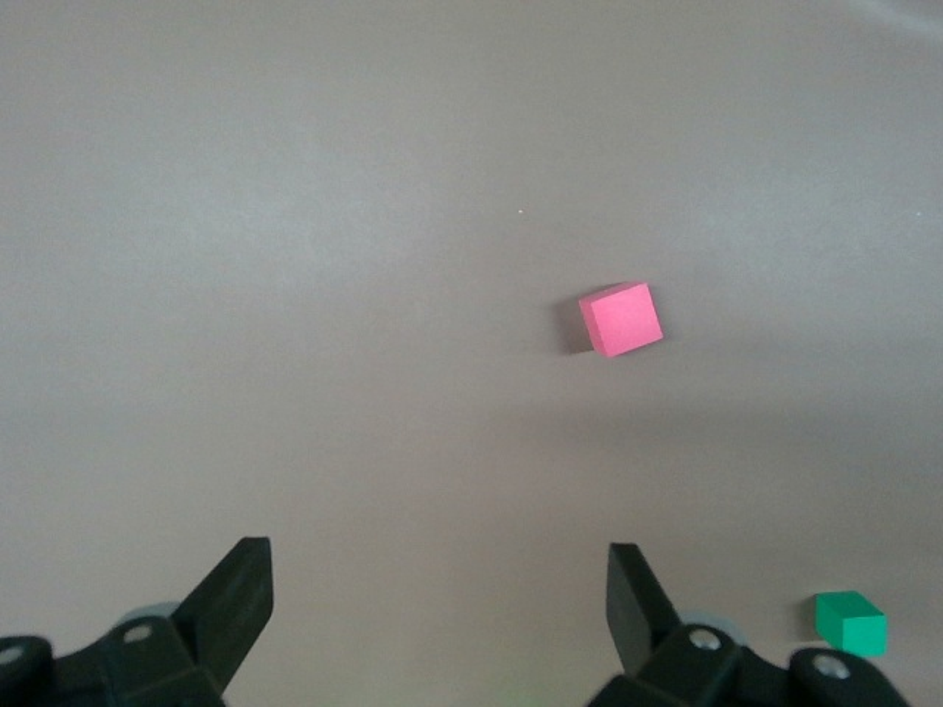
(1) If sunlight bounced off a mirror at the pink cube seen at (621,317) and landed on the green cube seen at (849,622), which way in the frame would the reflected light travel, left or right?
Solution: right
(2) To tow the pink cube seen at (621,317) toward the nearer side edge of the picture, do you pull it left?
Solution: no
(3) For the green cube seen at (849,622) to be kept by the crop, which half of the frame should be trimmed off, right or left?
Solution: left
